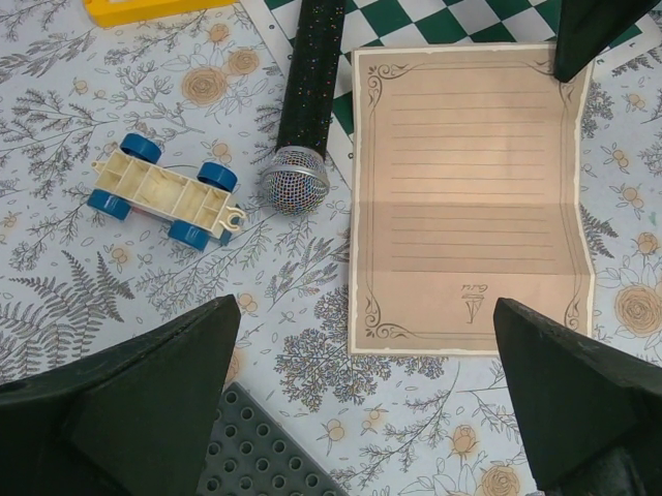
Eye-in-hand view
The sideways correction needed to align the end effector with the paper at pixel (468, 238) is 8.2cm to the right.
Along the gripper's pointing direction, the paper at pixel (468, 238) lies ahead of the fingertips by 15.6cm.
